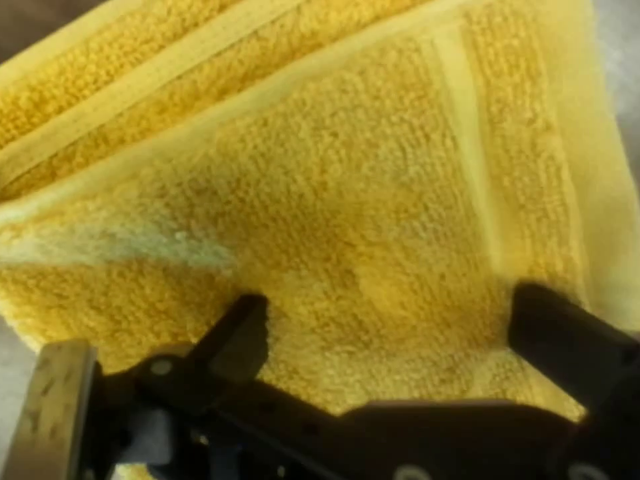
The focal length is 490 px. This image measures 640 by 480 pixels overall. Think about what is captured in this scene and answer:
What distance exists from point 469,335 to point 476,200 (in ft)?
0.140

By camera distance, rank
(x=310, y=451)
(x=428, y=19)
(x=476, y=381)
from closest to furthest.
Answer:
(x=310, y=451) < (x=428, y=19) < (x=476, y=381)

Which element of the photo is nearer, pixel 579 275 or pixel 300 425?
pixel 300 425

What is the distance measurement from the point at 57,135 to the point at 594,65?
0.461 feet

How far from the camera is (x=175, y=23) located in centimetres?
12.2

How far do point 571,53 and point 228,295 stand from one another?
0.373ft

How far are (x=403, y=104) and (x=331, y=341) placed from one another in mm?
72

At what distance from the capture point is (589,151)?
0.137 m

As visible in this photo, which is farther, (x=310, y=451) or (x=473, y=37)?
(x=473, y=37)

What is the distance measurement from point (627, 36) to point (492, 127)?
0.047 meters

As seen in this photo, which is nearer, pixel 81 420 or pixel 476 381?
pixel 81 420

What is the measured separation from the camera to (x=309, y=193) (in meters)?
0.134

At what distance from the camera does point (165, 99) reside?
0.126 meters

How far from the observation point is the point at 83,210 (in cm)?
12.7

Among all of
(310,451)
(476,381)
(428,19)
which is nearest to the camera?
(310,451)

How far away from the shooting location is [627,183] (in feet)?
0.457

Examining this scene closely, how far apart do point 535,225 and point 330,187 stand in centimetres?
6.0

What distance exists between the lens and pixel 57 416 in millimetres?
87

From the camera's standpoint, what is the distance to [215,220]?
0.134 m

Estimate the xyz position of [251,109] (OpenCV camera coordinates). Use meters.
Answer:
(-0.018, -0.034, 0.126)

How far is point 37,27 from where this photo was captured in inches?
4.86

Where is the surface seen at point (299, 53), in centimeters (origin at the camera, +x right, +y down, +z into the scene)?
(-0.5, -4.8, 12.6)

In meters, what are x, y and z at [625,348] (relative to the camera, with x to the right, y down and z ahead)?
(0.069, 0.025, 0.114)
